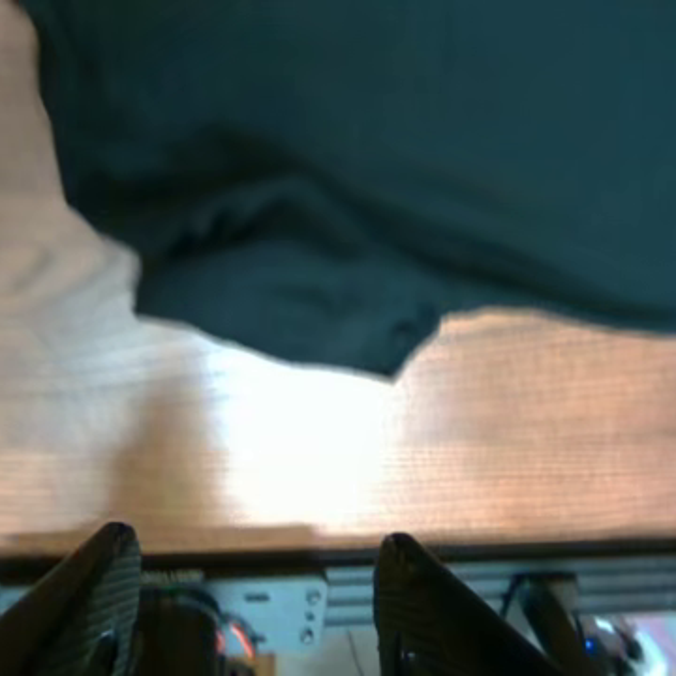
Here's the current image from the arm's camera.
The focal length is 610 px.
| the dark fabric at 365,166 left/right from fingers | right 4.8 centimeters |
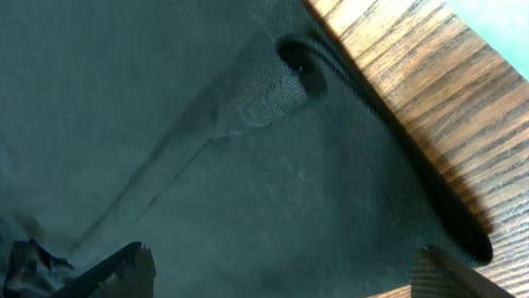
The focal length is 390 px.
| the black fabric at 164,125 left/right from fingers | left 6.6 centimeters |
